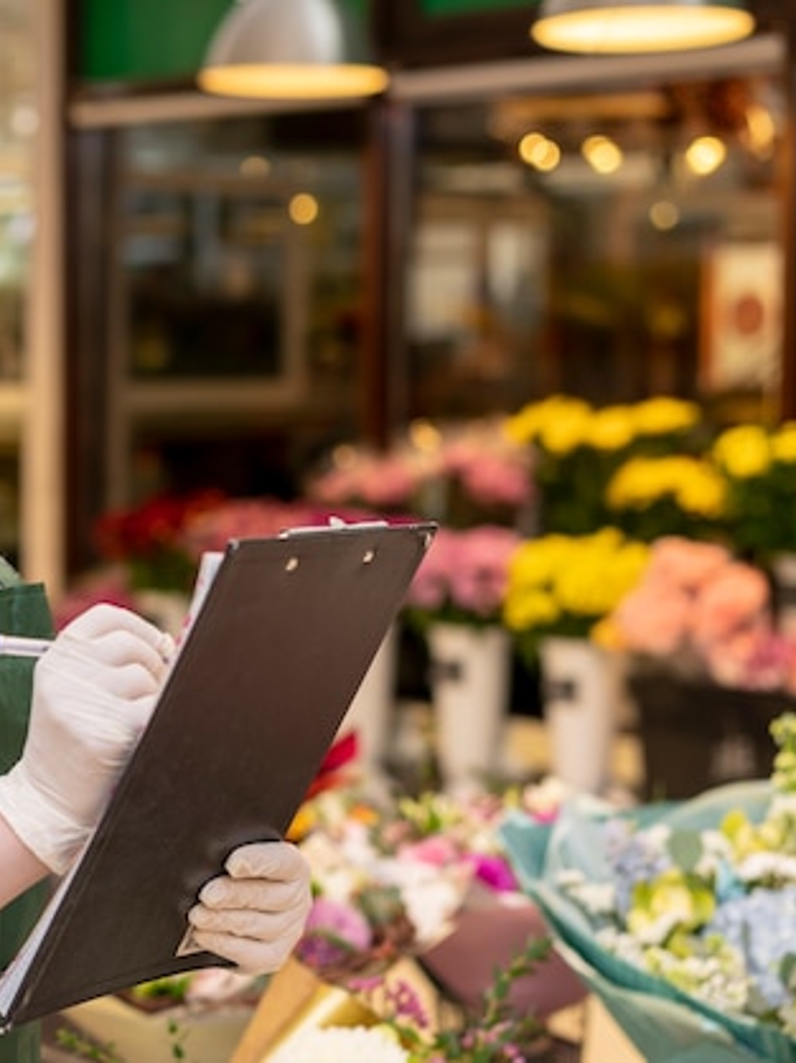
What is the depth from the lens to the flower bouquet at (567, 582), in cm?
437.9
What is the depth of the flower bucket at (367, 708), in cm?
489.5
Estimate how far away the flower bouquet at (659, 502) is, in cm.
441.8
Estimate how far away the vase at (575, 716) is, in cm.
439.5
